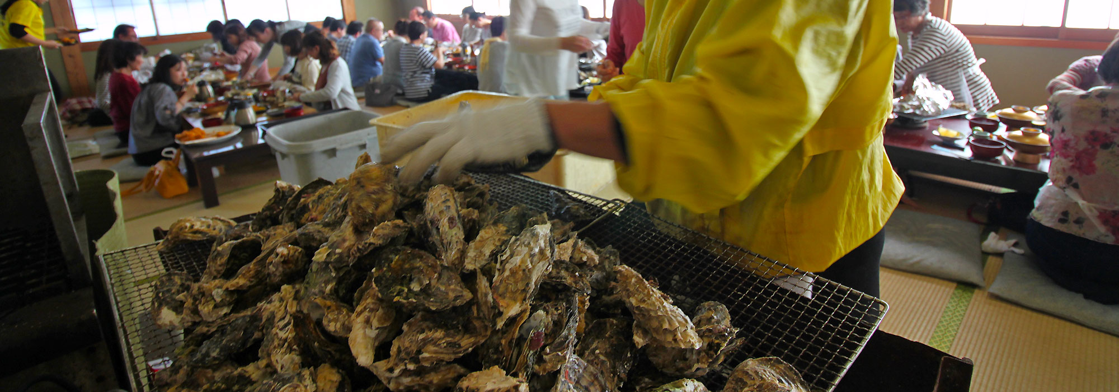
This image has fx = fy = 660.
Q1. The white plastic bin at pixel 322,145 or the grilled oyster at pixel 521,270: which one is nearer the camera?
A1. the grilled oyster

Q2. the depth at the white work glove at pixel 472,142?
A2. 91 cm

Q3. Checking: how far is the spot at 6,199 from my camera right now?
A3. 122 cm

Q4. How far off is the spot at 746,102 from whoever took this picture?
A4. 80 cm

Q5. Checking: how far is the spot at 827,51 from my camera right now?
A5. 81 cm

Q6. Report the depth value at the spot at 426,293.
A6. 78 cm

